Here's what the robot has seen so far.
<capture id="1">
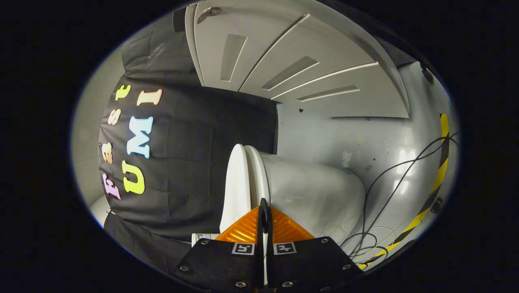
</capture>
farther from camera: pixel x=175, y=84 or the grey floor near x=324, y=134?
pixel x=175, y=84
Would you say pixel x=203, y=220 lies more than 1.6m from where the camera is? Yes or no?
no
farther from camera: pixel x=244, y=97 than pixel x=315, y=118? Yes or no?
yes
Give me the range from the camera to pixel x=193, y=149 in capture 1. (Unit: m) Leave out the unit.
0.92
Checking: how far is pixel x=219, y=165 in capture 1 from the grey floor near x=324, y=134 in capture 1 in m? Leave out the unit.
0.80
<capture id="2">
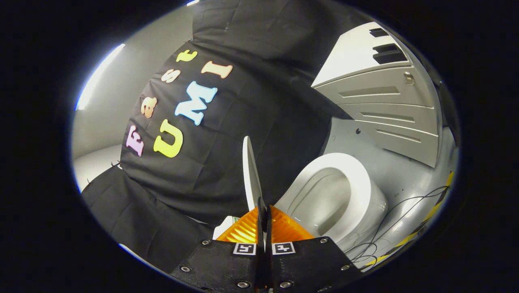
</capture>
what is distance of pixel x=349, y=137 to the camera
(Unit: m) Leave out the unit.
0.75
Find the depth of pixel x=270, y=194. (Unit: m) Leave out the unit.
1.08
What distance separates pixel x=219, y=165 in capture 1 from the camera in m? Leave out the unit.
1.00
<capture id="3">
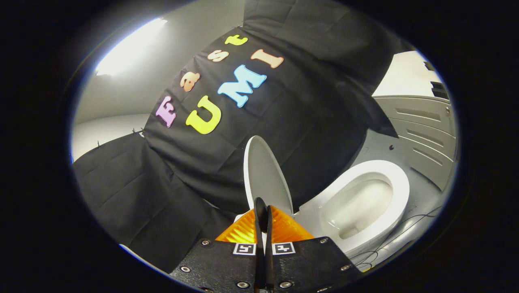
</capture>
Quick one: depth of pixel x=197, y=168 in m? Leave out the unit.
1.00
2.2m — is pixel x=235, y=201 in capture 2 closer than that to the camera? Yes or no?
yes
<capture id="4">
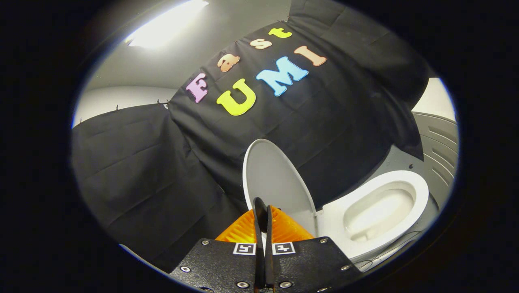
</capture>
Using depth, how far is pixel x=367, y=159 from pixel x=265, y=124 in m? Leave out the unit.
0.92
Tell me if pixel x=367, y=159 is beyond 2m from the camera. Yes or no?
no
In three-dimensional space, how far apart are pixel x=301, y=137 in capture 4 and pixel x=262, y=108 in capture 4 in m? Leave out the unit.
0.38
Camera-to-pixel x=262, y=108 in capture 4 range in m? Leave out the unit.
0.94
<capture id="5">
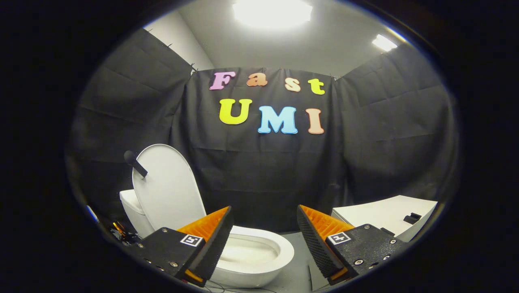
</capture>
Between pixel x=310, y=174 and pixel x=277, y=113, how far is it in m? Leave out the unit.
0.69
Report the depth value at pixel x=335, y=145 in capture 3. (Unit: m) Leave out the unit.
0.98
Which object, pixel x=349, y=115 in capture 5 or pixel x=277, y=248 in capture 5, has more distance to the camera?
pixel x=349, y=115 in capture 5
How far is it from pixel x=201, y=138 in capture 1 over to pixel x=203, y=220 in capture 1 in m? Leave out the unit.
0.80
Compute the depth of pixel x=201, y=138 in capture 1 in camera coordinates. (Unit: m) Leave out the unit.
0.94
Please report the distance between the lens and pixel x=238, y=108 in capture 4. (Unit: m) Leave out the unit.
0.97
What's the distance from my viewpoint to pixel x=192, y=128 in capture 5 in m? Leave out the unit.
1.06
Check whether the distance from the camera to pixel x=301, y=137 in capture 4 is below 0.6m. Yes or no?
no
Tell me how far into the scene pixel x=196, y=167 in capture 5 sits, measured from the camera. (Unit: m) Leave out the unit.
1.05
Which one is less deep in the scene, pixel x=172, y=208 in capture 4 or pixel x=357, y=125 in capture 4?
pixel x=172, y=208 in capture 4
